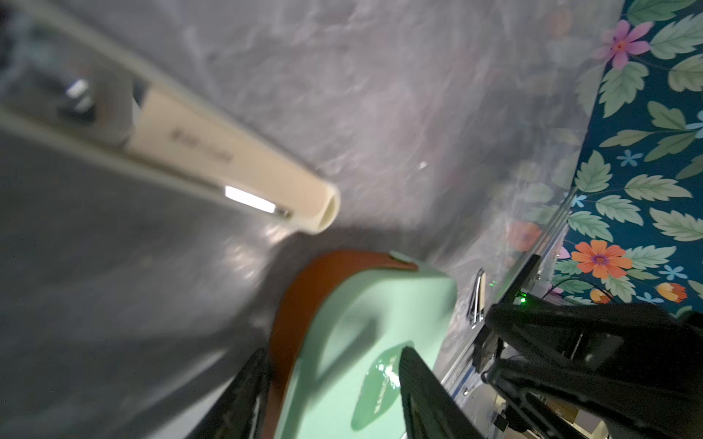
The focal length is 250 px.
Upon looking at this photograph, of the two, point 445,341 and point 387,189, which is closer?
point 387,189

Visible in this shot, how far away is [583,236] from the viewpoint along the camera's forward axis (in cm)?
52.5

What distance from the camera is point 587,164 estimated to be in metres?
0.473

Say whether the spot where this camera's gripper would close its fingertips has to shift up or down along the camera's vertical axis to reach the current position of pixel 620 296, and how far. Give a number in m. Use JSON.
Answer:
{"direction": "down", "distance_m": 0.097}

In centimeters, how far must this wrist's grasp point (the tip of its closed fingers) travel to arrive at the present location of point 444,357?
20.3

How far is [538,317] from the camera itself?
139mm

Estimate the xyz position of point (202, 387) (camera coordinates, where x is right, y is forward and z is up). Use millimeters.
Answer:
(-49, 87, -56)

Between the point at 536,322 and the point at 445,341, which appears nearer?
the point at 536,322

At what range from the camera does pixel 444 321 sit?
0.131 meters

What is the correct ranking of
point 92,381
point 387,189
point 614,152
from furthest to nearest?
point 614,152 > point 387,189 > point 92,381

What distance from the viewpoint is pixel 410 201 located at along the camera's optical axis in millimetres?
136

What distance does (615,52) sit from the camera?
386 millimetres

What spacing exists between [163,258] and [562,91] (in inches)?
14.83

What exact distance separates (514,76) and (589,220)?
0.524 m

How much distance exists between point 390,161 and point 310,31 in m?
0.059

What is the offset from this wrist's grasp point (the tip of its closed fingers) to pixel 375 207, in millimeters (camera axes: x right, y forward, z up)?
(17, 23, 56)

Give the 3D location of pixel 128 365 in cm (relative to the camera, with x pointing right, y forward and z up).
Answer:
(-6.1, 7.0, -3.9)

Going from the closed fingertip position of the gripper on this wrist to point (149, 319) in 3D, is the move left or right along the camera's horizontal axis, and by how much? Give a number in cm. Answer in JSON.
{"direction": "left", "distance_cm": 5.5}

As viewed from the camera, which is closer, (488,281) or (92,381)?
(92,381)

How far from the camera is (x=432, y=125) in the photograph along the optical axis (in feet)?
0.425

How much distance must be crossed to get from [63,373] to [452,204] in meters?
0.187

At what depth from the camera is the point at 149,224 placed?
2.52 inches

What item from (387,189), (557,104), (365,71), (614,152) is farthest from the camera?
(614,152)

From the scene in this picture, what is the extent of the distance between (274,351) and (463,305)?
21.5 centimetres

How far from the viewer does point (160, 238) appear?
67mm

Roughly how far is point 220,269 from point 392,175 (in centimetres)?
8.4

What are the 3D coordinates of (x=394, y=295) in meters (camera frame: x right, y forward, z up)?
(0.020, 0.090, -0.026)
